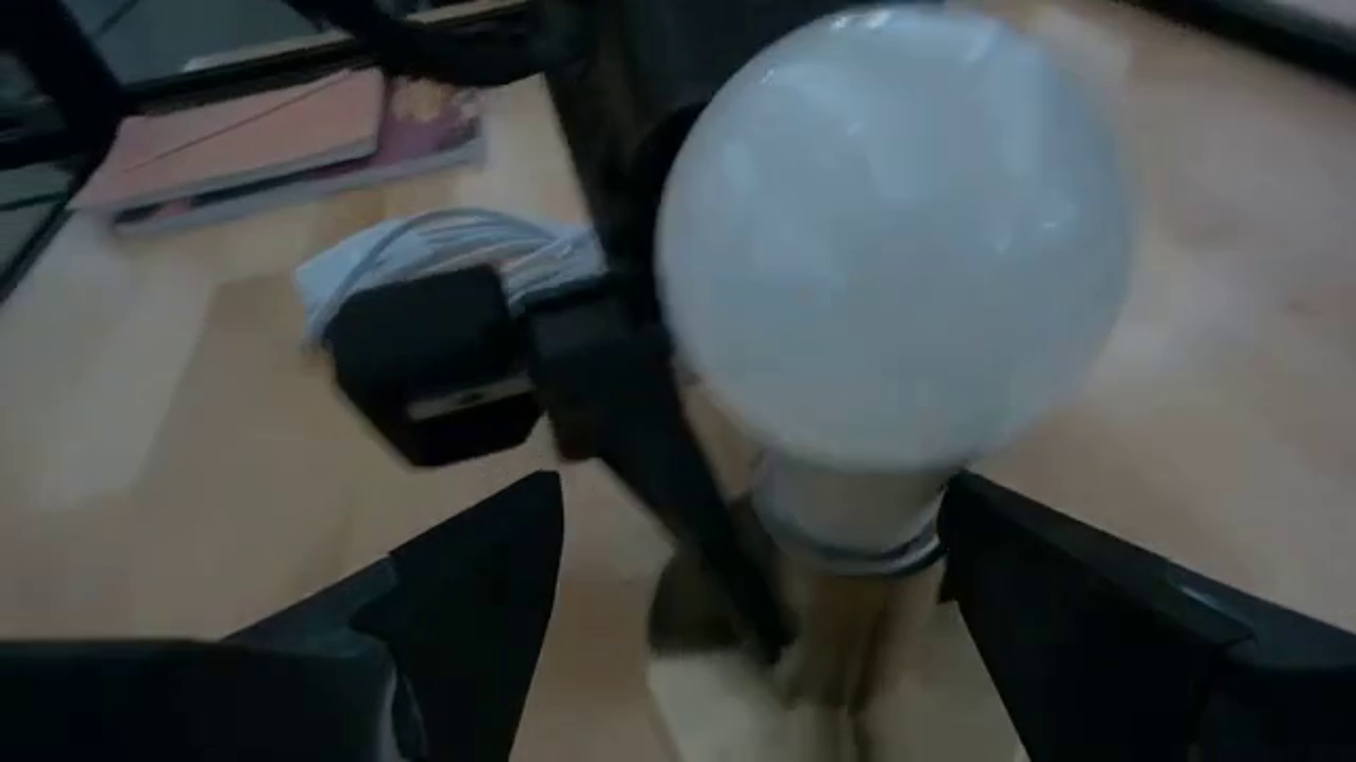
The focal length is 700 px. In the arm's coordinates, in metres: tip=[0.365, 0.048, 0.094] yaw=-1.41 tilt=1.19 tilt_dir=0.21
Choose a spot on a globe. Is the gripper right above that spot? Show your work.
Globe: pixel (890, 252)
Going straight down, the gripper lands at: (775, 730)
Offset right in the picture: about 0.017 m
Offset up in the picture: about -0.006 m (as if seen from straight overhead; perspective puts the point's pixel above the landing spot)
Picture right, in the arm's axes = (cos(yaw), sin(yaw)) = (cos(-1.41), sin(-1.41)) = (0.160, -0.987)
Picture up, in the arm's axes = (-sin(yaw), cos(yaw)) = (0.987, 0.160)
Move = offset right * picture right + offset up * picture up = 0.017 * (0.160, -0.987) + (-0.006) * (0.987, 0.160) = (-0.003, -0.018) m
Goal = tip + move = (0.365, 0.048) + (-0.003, -0.018) = (0.362, 0.030) m
Length of the move = sqrt((-0.003)^2 + (-0.018)^2) = 0.018 m
Lined up (within 0.02 m)? 0.018 < 0.02, so yes
